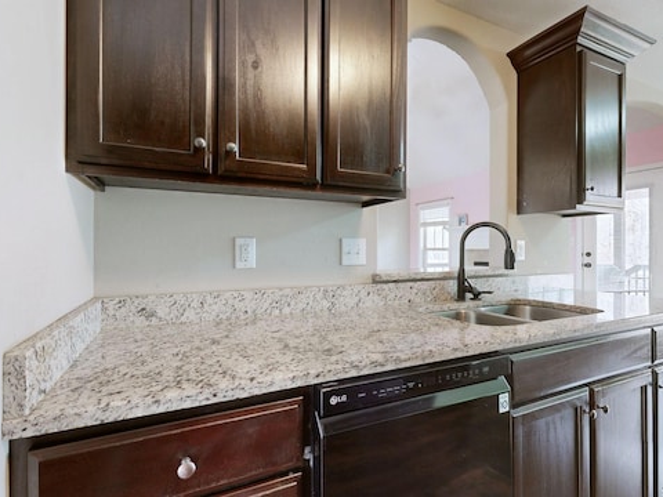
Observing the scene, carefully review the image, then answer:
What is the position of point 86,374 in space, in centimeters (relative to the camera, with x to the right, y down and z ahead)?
(-54, 28, 77)

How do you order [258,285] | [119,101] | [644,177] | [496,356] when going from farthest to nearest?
[644,177] → [258,285] → [496,356] → [119,101]

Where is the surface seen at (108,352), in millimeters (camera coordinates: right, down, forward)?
(-585, 273, 924)

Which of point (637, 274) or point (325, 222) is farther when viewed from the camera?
point (637, 274)

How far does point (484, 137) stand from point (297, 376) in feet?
14.9

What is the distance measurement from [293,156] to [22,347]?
33.7 inches

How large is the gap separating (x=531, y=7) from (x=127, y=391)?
2518mm

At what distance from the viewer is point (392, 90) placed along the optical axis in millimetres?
1388

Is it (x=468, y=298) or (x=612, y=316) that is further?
(x=468, y=298)

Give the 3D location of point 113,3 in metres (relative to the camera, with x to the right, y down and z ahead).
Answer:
(-0.58, -0.65, 0.94)

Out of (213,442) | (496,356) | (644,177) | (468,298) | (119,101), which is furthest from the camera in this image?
(644,177)

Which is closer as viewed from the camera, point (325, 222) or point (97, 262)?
point (97, 262)

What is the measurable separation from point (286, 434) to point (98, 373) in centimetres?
44

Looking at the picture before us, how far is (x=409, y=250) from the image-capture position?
7147 mm

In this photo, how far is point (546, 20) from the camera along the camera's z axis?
2.15 metres

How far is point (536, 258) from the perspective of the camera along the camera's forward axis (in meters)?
2.32

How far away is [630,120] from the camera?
4133 mm

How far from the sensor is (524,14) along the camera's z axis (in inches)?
81.7

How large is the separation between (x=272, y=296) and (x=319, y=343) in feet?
1.46

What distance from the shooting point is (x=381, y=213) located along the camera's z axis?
265 inches

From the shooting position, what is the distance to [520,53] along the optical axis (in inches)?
83.7

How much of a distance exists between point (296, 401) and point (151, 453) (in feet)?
1.00

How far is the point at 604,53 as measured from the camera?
1991 mm
